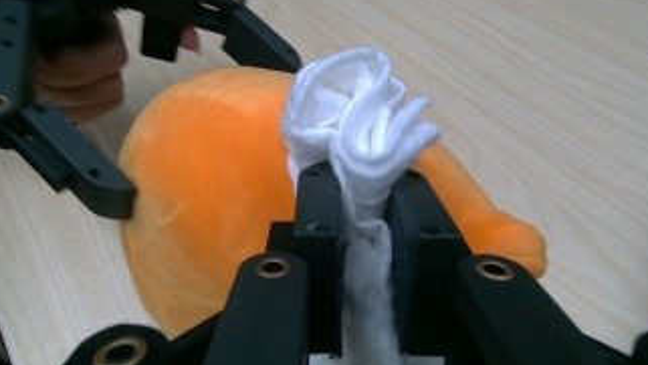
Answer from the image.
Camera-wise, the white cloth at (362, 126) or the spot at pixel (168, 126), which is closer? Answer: The white cloth at (362, 126) is nearer the lens.
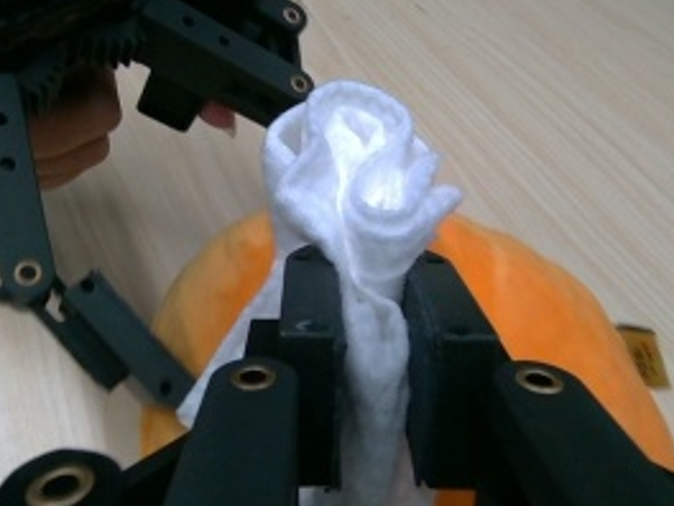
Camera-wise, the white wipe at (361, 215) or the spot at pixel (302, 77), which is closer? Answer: The white wipe at (361, 215) is nearer the lens.
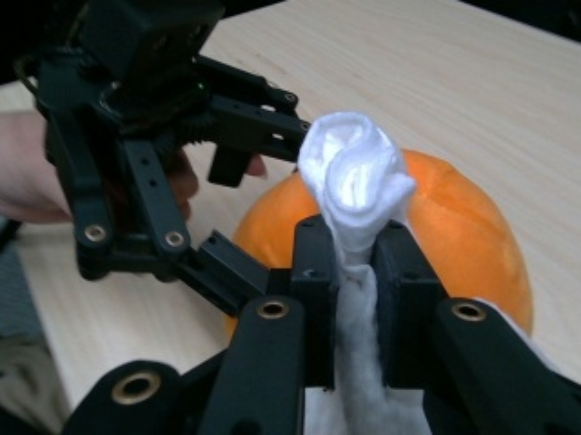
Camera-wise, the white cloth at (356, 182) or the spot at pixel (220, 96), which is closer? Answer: The white cloth at (356, 182) is nearer the lens.
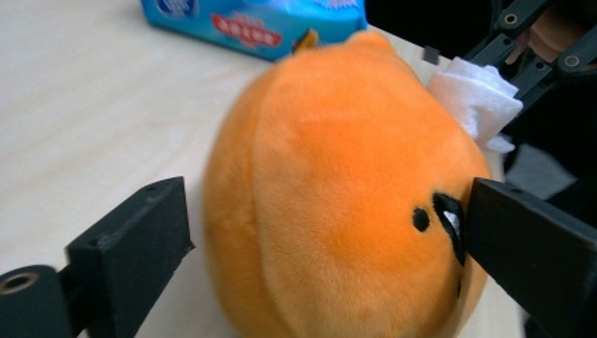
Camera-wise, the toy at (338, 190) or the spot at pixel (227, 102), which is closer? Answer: The toy at (338, 190) is nearer the lens.
